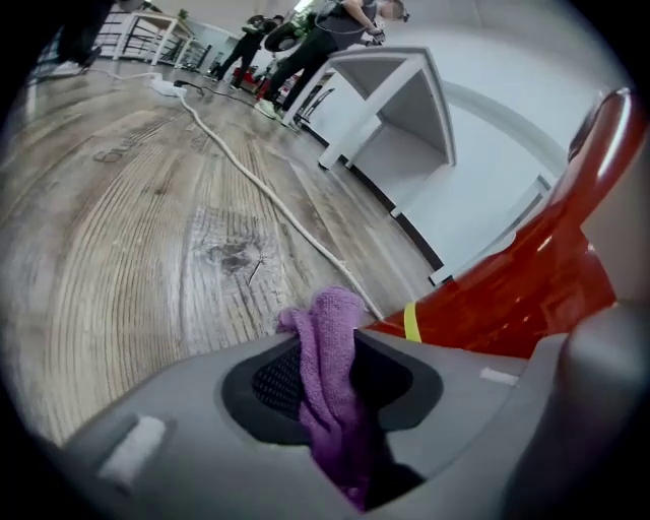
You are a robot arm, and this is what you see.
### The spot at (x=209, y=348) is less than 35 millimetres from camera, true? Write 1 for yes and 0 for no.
0

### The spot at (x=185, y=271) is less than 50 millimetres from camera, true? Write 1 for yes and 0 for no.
0

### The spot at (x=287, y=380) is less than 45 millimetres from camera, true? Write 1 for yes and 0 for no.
0

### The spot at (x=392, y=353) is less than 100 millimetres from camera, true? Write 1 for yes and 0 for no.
1

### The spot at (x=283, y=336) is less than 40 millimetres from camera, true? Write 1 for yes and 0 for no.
0

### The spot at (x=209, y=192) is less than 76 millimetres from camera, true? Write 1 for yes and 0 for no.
0

